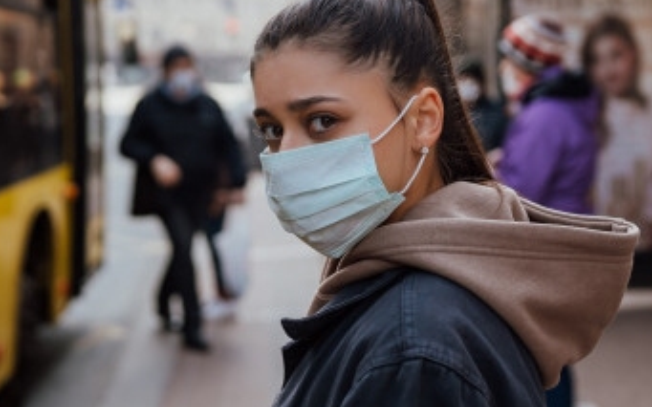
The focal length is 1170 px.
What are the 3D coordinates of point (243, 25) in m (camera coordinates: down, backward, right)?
(-8.99, -58.67, -4.15)

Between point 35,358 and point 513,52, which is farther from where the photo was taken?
point 35,358

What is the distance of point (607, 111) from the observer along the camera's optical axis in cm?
833

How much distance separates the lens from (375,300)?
1.47 metres

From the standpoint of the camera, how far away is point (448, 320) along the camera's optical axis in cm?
138

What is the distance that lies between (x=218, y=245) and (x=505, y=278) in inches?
295

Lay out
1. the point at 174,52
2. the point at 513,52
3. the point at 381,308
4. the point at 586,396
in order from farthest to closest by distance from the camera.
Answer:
the point at 174,52 → the point at 586,396 → the point at 513,52 → the point at 381,308

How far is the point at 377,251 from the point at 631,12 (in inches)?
288

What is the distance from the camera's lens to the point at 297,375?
5.13 feet

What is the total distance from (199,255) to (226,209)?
4032mm

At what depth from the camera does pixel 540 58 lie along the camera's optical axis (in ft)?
15.2

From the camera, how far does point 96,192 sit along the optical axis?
9098 millimetres

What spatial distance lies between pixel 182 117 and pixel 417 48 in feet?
21.6

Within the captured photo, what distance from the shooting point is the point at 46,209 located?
7444mm

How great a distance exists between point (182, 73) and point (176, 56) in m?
0.17

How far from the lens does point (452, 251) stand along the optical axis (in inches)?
58.3

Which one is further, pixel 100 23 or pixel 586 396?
pixel 100 23

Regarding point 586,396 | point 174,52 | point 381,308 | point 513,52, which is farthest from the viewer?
point 174,52

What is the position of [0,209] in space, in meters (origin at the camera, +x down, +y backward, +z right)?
(0.03, -6.17, -1.74)

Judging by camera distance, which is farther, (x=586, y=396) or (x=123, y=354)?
(x=123, y=354)

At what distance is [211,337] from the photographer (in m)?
8.32

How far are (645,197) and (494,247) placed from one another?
24.1 feet

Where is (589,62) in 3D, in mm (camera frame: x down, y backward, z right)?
(-1007, -8366, 1872)
